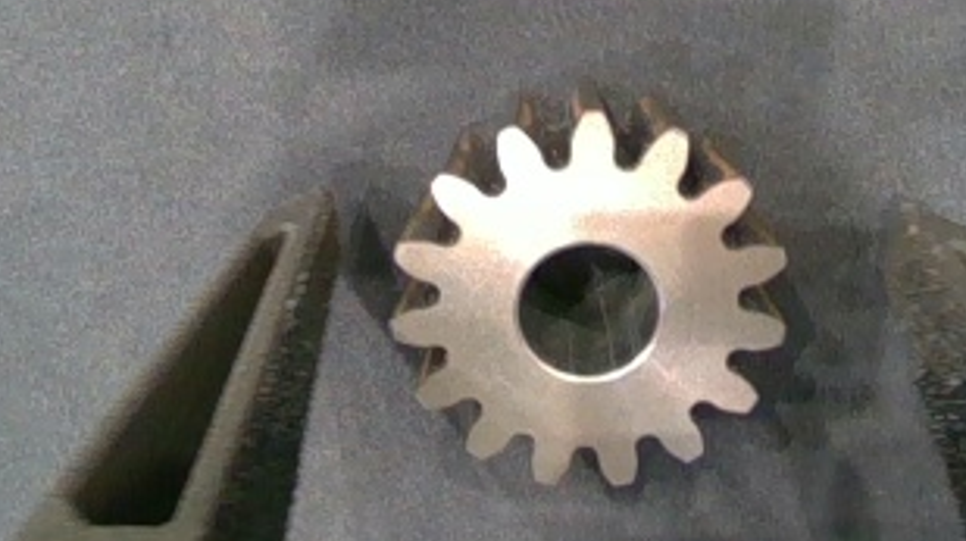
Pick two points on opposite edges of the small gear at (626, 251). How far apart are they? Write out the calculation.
Actual size ≈ 3.9 cm
Endpoints: (467, 402), (724, 160)
Apparent size = sqrt((724 - 467)^2 + (402 - 160)^2) = 353 px
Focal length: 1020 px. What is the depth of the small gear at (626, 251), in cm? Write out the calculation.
Depth = focal length * actual size / apparent size = 1020 * 3.9 / 353 = 11.3 cm
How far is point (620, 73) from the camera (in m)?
0.126
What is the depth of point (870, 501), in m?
0.144
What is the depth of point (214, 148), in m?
0.130
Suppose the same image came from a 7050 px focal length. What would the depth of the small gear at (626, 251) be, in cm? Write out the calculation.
Depth = focal length * actual size / apparent size = 7050 * 3.9 / 353 = 77.9 cm
